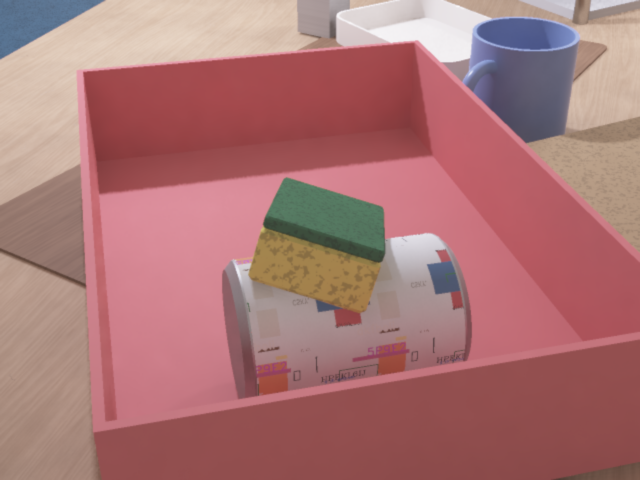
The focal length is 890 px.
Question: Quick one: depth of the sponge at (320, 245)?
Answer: The distance between the lens and the sponge at (320, 245) is 39.6 centimetres.

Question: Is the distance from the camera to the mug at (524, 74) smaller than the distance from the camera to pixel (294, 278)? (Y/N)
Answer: N

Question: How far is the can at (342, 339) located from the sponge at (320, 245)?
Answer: The distance separating the can at (342, 339) and the sponge at (320, 245) is roughly 4.4 centimetres.

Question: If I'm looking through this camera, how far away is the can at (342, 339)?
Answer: The camera sees the can at (342, 339) at a depth of 40.3 centimetres.

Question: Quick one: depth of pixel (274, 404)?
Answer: The camera depth at pixel (274, 404) is 34.0 centimetres.

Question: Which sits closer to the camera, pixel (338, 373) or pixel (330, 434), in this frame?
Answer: When pixel (338, 373) and pixel (330, 434) are compared by distance to the camera, the closer is pixel (330, 434).

